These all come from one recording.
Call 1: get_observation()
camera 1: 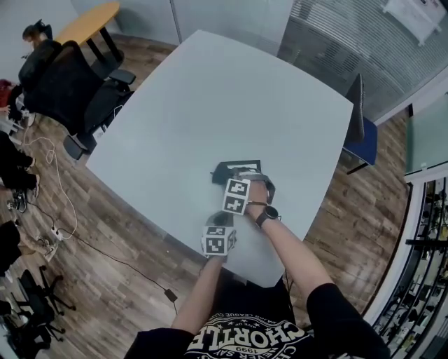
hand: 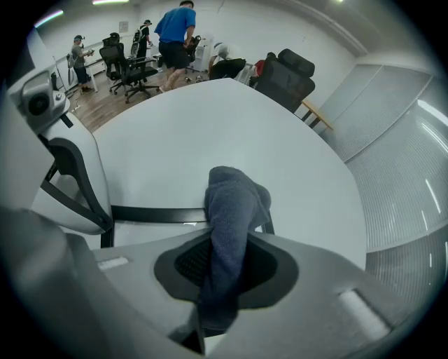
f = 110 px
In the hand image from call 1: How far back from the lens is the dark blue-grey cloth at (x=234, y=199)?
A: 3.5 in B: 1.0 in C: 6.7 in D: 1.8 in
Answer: A: 3.5 in
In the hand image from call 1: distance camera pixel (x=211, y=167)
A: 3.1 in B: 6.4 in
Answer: B: 6.4 in
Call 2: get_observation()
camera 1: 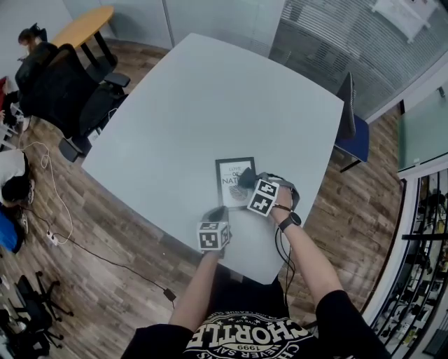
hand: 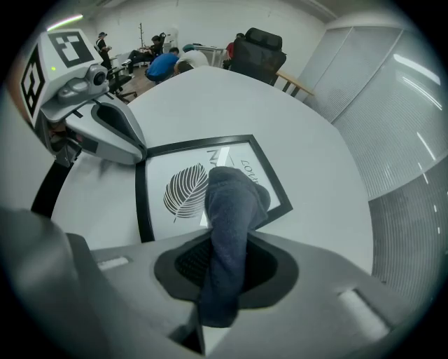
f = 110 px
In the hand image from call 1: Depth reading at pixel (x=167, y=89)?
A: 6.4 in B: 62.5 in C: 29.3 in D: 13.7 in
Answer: B: 62.5 in
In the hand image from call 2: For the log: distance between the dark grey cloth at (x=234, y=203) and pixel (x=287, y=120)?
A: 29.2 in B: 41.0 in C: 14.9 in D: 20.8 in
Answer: C: 14.9 in
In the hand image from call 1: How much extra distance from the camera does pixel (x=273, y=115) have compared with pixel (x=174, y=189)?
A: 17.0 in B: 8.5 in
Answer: B: 8.5 in
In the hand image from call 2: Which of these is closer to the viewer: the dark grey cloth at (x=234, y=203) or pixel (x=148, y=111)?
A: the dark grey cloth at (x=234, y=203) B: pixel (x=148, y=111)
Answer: A: the dark grey cloth at (x=234, y=203)
